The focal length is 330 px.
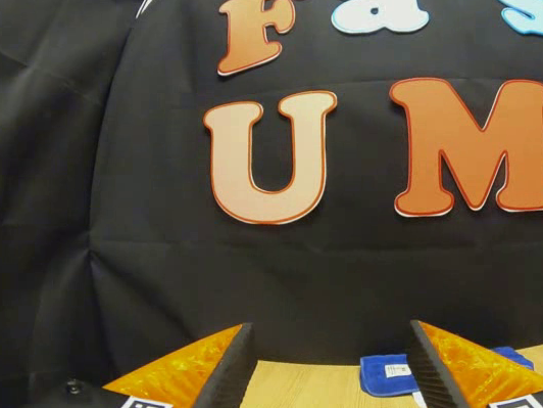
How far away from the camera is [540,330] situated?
1.569 feet

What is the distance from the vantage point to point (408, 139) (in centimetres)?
59.3

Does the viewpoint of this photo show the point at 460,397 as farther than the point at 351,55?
No

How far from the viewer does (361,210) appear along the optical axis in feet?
2.05

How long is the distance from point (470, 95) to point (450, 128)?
0.327 feet

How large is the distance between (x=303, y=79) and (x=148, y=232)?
543 mm

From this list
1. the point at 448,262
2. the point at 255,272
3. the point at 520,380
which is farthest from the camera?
the point at 255,272

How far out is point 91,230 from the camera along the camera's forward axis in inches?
30.25

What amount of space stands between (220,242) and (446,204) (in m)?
0.48

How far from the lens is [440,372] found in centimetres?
9.2

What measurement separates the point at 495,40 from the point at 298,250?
2.335ft

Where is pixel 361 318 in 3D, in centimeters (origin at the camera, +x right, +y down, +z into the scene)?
(18.1, 27.7, 63.1)

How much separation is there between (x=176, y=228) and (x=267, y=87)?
425 millimetres

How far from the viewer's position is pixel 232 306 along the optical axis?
0.72m

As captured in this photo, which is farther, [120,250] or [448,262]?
[120,250]

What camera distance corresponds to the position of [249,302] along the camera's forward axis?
70.5cm

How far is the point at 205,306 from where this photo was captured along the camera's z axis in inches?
28.82

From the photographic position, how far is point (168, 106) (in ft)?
2.56

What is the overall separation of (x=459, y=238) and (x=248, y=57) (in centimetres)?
67.8

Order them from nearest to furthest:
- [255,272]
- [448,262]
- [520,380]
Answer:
1. [520,380]
2. [448,262]
3. [255,272]

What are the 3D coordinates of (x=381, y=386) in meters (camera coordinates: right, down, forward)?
(0.193, 0.409, 0.519)

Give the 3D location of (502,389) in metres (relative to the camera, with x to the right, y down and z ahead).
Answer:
(0.070, 0.071, 0.069)

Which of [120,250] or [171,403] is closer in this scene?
[171,403]
